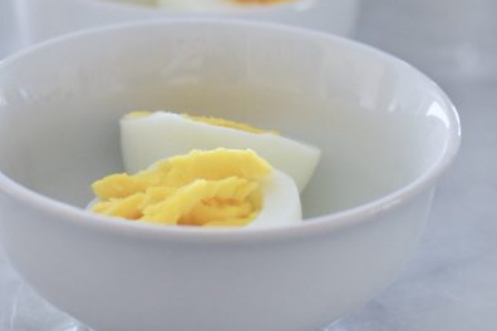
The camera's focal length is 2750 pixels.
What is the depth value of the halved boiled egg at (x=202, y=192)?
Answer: The camera is separated from the halved boiled egg at (x=202, y=192) by 640 millimetres.
